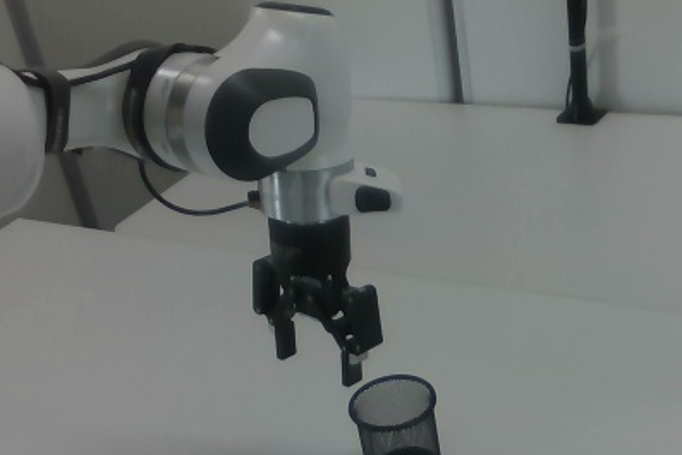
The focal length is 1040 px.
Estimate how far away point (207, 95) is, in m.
0.796
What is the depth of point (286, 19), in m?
0.843
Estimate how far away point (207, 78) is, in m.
0.804
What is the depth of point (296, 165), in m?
0.894
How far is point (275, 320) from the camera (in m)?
1.027
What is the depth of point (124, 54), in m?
0.869
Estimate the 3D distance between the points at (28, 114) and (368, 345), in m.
0.391
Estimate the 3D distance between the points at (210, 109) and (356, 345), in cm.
26.6
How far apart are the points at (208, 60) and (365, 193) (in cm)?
17.8
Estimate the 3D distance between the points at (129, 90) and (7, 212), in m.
0.207
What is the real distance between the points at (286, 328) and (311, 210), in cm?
16.9
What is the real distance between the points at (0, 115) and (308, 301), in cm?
37.9
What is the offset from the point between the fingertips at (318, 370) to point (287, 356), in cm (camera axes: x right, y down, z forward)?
-3.4, -1.3, 2.3
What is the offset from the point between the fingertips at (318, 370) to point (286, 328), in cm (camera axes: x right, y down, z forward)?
-3.4, -4.1, 1.1
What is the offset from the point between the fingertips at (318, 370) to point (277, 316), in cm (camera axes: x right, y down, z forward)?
-4.0, -5.2, -0.6
